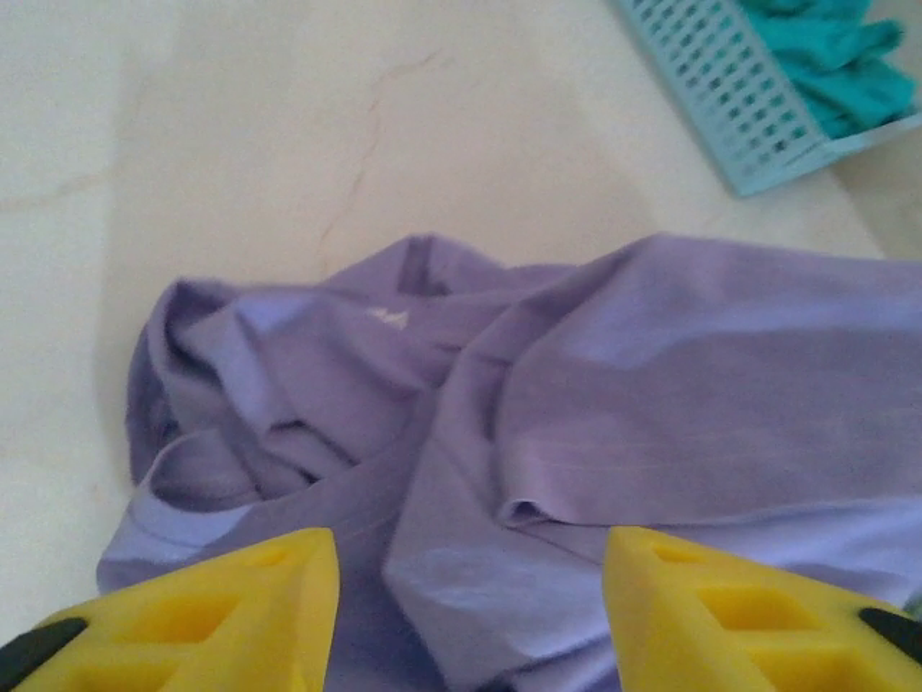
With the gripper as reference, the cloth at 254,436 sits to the left.
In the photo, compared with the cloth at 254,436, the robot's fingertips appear lower.
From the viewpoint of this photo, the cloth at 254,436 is 19.9 centimetres away.
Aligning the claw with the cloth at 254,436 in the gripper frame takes 7.5 centimetres left and 4.3 centimetres down.
